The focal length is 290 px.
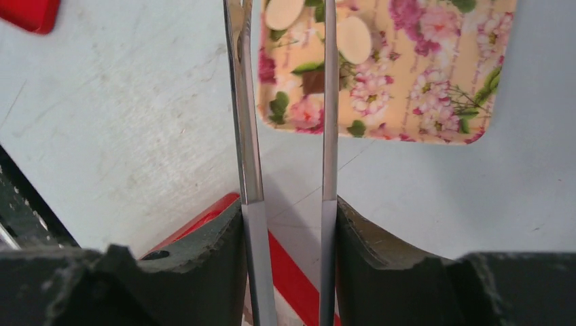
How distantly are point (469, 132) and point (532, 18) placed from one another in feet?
0.365

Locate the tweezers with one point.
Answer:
(329, 136)

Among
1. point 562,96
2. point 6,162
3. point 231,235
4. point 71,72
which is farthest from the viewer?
point 6,162

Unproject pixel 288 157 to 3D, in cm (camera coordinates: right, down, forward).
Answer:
(-0.2, -0.6, 30.1)

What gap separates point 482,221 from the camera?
29.9 centimetres

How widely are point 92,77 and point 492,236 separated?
0.446m

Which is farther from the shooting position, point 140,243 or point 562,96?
point 140,243

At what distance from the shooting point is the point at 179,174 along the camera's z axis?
31.3cm

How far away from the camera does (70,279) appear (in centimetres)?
3.3

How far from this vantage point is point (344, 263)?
99mm

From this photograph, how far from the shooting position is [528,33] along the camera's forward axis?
25.9 cm

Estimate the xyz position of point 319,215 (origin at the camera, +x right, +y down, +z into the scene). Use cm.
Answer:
(3.1, 5.5, 31.1)

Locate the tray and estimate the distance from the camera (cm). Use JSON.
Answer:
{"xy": [435, 81], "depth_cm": 27.1}

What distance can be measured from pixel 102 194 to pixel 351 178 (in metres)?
0.275

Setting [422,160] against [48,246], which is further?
[48,246]

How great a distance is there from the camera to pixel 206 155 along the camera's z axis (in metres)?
0.307

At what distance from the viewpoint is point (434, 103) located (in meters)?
0.275

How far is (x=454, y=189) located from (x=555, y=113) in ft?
0.371

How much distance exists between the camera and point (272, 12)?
25.6cm
